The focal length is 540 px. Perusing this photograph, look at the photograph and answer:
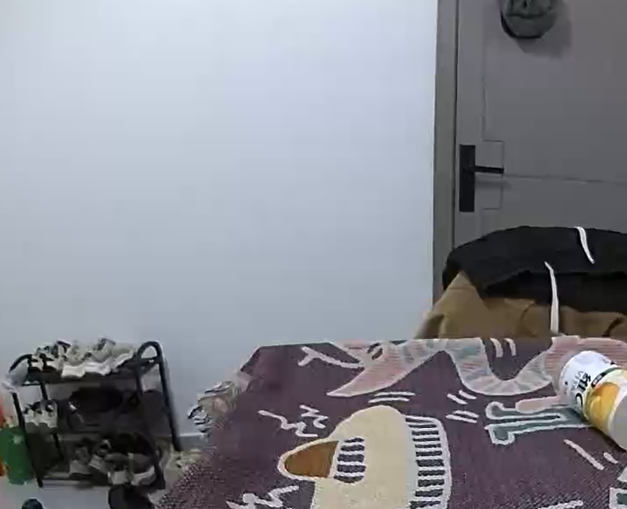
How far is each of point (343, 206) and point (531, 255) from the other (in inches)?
42.85

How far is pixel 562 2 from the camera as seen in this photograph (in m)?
1.707

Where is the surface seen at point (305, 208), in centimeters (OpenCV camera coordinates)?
(-3.2, -16.3, 191.1)

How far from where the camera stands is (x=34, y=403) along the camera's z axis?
193.3cm

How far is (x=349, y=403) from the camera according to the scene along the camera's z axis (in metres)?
0.552

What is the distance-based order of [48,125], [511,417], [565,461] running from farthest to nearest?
1. [48,125]
2. [511,417]
3. [565,461]

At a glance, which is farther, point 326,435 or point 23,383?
point 23,383

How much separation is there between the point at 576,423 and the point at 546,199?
1506 mm

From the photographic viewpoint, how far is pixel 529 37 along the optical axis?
1739 millimetres

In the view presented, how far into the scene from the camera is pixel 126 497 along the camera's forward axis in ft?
5.458

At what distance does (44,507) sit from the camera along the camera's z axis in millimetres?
1748

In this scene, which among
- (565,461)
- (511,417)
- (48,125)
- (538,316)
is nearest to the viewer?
(565,461)

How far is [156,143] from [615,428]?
1882mm

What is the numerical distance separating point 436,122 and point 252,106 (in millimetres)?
646

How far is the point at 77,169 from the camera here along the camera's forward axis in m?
2.000

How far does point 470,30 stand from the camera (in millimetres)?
1766

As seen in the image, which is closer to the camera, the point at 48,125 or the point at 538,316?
the point at 538,316

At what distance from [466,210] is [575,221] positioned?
1.319 feet

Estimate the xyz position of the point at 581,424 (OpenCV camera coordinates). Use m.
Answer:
(0.251, 0.155, 0.441)

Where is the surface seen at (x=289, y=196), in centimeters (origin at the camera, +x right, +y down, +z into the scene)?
(-9.2, -20.8, 191.5)

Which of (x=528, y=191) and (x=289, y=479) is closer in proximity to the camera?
(x=289, y=479)

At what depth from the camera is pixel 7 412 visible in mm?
2011

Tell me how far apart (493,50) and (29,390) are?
83.78 inches
